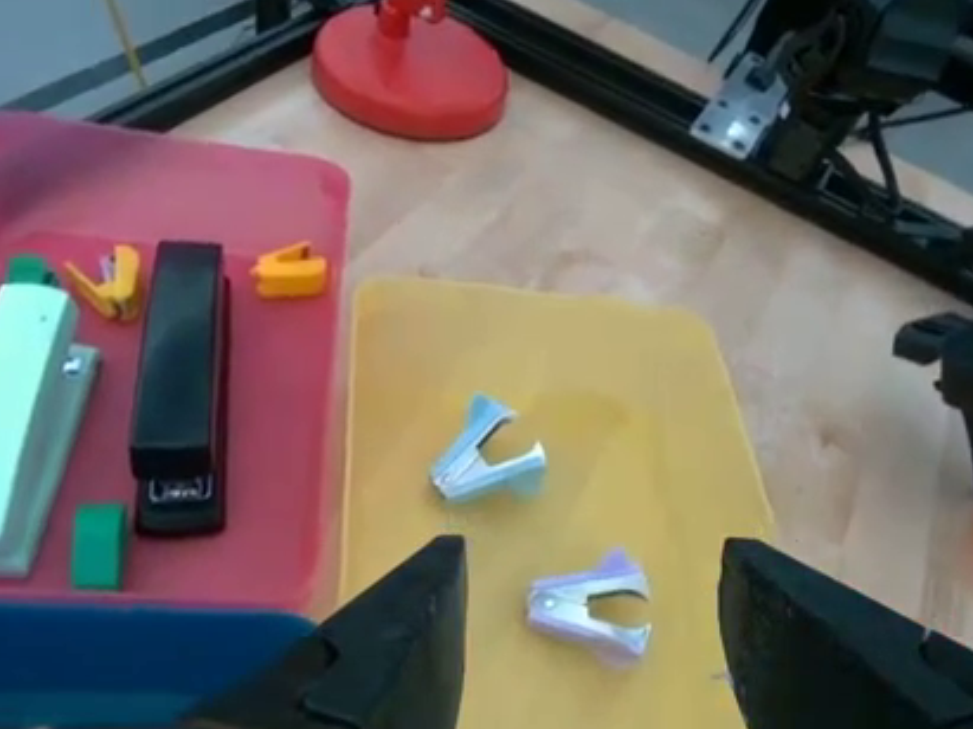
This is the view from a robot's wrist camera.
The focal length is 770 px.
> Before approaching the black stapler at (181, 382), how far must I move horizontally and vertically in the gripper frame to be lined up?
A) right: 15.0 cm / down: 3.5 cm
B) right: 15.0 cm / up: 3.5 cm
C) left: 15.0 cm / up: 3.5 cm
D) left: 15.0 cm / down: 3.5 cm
D
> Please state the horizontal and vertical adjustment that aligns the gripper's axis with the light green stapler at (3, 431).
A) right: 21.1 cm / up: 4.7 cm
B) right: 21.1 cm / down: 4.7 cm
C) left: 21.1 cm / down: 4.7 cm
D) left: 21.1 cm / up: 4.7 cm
C
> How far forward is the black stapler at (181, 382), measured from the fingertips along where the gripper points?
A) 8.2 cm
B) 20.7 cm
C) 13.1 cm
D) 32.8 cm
B
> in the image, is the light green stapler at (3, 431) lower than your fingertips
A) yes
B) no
B
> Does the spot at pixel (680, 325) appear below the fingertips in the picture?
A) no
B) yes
A
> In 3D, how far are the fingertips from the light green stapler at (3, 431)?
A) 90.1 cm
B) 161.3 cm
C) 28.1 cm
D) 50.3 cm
C
